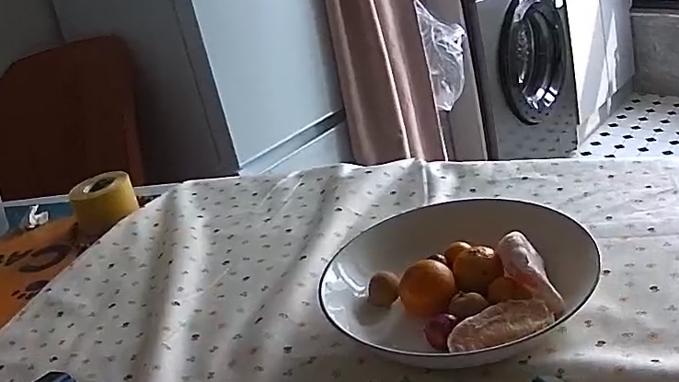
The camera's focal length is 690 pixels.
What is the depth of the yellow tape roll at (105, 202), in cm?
86.2
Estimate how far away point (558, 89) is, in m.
2.20
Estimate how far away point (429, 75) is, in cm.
158.3
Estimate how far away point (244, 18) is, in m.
1.31
